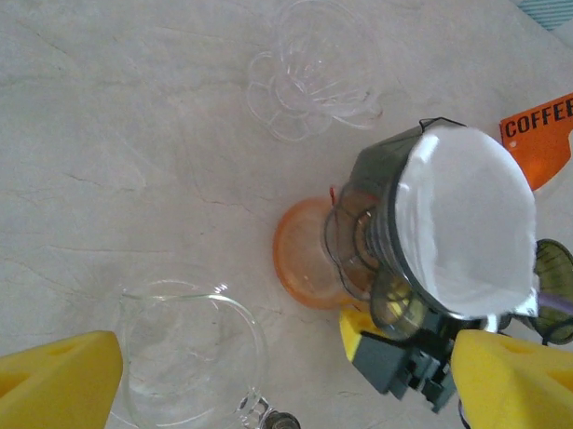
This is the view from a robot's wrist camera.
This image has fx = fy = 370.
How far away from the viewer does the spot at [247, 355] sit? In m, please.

0.308 metres from the camera.

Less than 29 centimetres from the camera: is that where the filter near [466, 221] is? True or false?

True

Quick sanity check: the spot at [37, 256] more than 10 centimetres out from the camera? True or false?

True

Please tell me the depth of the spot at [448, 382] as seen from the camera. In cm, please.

Depth: 25.1 centimetres.

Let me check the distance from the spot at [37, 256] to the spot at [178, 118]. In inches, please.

Roughly 6.0 inches in a straight line.

